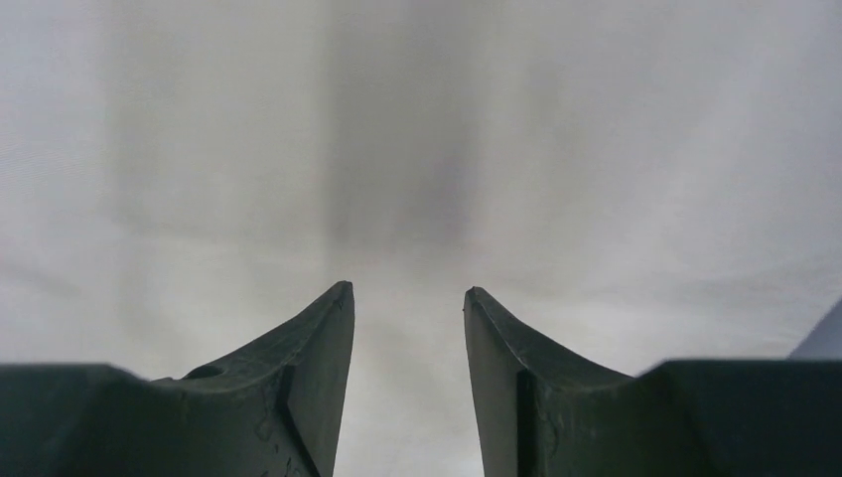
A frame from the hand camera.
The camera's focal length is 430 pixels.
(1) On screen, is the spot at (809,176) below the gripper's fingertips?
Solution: no
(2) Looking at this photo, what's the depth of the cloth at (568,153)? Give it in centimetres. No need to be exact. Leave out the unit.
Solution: 16
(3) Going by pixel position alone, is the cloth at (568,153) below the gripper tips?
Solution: no
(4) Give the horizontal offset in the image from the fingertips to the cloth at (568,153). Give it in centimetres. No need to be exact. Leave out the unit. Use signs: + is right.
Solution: 6
